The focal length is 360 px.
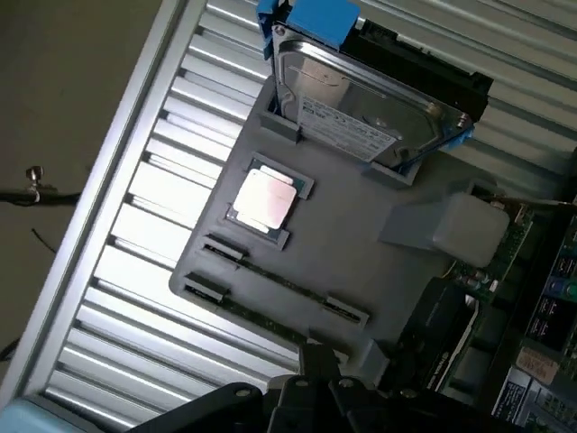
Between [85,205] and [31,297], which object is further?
[31,297]

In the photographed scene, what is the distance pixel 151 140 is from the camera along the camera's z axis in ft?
1.02

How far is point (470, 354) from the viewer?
30.7 centimetres

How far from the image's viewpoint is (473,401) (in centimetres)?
29.7

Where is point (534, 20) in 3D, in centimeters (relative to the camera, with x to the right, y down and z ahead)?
(21.8, -17.7, 31.0)

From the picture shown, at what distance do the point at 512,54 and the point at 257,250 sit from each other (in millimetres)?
282

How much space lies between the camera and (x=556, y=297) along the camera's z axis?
272mm

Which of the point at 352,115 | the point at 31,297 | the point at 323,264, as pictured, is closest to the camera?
the point at 352,115

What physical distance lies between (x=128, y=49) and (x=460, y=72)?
4.428 feet

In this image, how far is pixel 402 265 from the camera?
299mm

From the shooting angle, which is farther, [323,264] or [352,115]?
[323,264]

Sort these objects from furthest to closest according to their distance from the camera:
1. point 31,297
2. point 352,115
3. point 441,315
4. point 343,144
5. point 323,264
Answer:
1. point 31,297
2. point 323,264
3. point 343,144
4. point 441,315
5. point 352,115

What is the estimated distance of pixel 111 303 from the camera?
0.31m

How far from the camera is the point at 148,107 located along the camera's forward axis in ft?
1.02

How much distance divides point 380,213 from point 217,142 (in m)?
0.15

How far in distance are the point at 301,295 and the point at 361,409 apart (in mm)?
186

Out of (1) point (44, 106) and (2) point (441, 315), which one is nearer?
(2) point (441, 315)

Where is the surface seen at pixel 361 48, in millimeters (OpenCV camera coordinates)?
(32, -74, 152)

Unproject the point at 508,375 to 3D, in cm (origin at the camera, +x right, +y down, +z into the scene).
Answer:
(18.2, 12.8, 28.9)

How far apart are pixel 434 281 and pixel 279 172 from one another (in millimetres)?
147

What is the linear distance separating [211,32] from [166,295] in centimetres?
23.6

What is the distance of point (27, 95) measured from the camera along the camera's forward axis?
4.065 ft

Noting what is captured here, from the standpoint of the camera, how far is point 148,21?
1.23 metres
